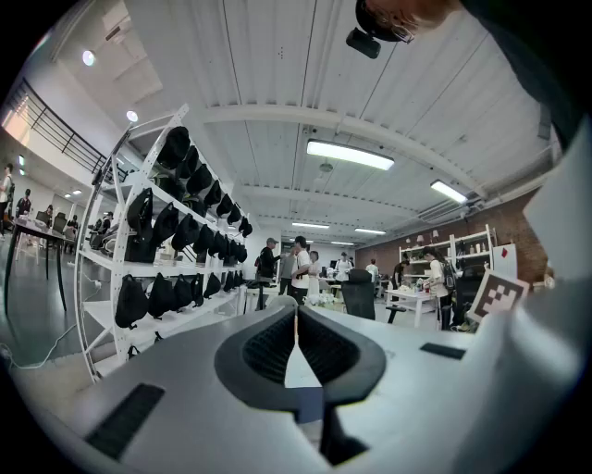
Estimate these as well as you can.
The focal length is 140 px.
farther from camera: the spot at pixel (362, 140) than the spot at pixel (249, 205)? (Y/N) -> N
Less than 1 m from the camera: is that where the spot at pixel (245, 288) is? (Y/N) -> N
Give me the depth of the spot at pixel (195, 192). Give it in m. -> 0.87 m
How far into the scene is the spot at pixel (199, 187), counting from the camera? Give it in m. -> 0.87 m
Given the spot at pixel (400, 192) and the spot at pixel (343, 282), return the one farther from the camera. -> The spot at pixel (400, 192)
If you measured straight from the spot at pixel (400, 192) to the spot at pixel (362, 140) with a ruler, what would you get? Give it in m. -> 1.92 m
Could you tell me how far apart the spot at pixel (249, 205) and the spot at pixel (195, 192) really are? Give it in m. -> 3.52 m
